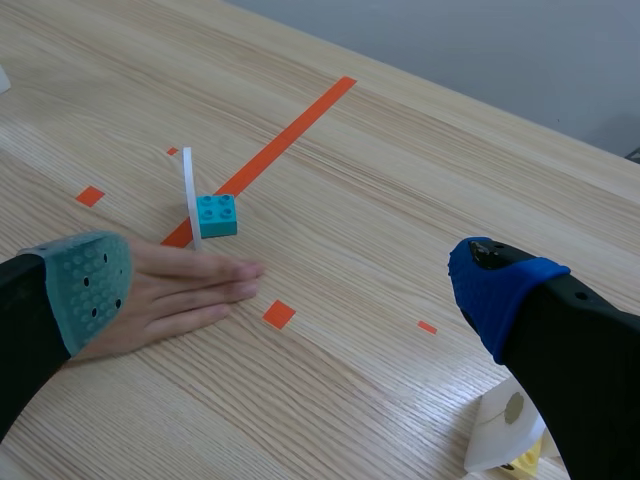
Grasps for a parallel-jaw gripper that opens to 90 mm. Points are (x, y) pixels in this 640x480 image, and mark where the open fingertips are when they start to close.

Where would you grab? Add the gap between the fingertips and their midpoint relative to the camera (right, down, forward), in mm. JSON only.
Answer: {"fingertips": [[163, 203], [223, 185]], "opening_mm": 52, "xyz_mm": [-114, -38, 335]}

